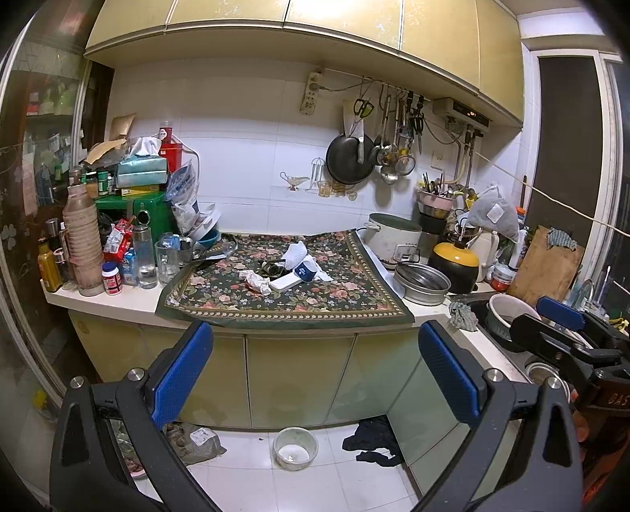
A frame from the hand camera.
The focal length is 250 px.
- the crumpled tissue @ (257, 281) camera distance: 730mm
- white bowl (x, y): (295, 447)
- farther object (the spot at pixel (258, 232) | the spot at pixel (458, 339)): The spot at pixel (258, 232)
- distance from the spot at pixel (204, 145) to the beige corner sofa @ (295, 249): Not in this picture
